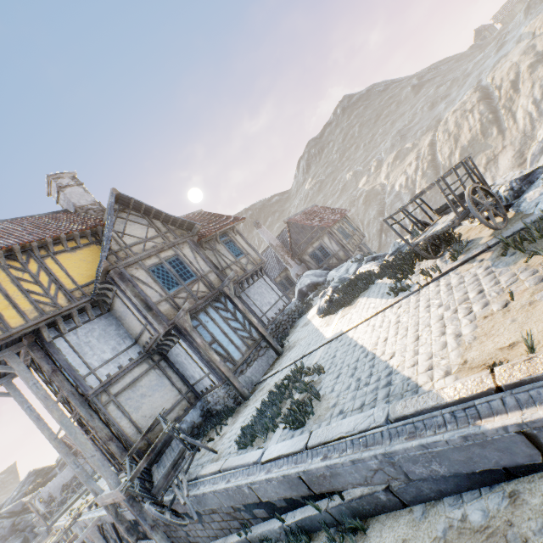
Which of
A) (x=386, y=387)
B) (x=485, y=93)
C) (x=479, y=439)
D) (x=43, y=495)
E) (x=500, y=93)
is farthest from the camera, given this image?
(x=485, y=93)

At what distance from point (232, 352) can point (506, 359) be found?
9.63 meters

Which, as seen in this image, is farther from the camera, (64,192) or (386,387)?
(64,192)

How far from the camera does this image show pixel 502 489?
2752 millimetres

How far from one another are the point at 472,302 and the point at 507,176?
5778 millimetres

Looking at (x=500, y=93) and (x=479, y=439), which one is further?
(x=500, y=93)

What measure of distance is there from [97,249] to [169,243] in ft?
10.6

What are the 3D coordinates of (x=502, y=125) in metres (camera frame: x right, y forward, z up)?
(31.00, 36.41, 19.63)

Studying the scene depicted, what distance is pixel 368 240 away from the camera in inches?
1965

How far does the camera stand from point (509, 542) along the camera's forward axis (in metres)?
2.42

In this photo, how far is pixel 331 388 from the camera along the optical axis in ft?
19.5

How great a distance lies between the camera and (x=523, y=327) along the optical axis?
3.42 meters

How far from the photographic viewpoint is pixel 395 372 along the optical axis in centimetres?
466

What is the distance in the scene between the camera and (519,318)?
11.8 ft

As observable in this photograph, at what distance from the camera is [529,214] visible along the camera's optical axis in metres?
5.74

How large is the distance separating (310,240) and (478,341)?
19998 mm

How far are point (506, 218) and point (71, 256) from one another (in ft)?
48.0

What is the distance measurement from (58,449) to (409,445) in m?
13.0

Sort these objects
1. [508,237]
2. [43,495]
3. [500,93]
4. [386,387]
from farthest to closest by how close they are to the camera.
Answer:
[500,93], [43,495], [508,237], [386,387]

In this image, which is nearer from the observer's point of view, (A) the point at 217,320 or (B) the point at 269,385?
(B) the point at 269,385

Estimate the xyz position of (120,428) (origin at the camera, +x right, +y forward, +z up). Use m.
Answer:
(-5.26, 9.44, -5.47)

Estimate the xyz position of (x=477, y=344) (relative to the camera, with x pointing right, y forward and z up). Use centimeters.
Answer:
(287, 378, -101)

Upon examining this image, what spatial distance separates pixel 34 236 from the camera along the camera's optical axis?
35.9 ft
